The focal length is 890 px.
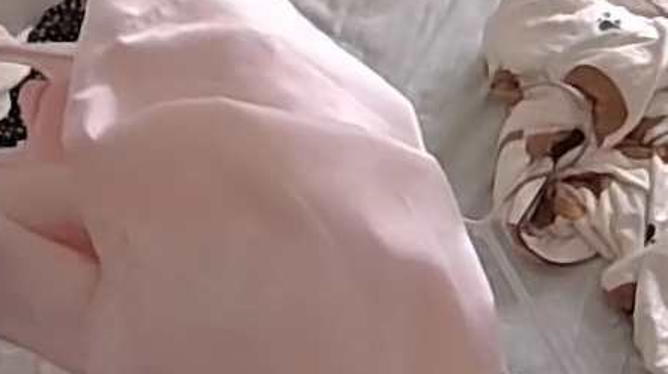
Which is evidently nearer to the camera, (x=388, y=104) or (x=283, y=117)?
(x=283, y=117)

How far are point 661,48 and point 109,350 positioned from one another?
923mm

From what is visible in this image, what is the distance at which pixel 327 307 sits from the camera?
0.32m

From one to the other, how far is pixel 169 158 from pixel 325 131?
6.0 cm

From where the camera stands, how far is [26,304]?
418 millimetres

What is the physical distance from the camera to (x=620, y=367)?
1023mm

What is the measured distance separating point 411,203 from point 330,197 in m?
0.04

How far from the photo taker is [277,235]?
32.8cm

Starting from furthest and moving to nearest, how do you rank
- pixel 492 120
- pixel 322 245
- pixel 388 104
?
pixel 492 120 → pixel 388 104 → pixel 322 245

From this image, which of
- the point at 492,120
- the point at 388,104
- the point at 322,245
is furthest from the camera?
the point at 492,120

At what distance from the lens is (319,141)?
1.116 ft

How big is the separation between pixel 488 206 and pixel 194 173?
85.2 centimetres

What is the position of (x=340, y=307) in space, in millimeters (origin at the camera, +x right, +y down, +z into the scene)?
(3, 44, 322)

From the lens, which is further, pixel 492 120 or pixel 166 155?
pixel 492 120

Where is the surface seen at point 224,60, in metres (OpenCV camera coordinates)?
(-0.045, -0.051, 0.375)

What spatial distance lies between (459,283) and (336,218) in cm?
6.0

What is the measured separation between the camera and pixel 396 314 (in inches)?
13.00

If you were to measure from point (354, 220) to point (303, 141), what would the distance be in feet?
0.12

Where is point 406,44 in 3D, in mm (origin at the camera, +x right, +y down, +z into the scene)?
(109, -210, 1351)

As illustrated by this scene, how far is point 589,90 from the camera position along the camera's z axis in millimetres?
1138

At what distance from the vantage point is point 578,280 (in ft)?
3.64

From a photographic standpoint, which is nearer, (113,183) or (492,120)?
(113,183)

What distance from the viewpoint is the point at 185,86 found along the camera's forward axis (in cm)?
36.7
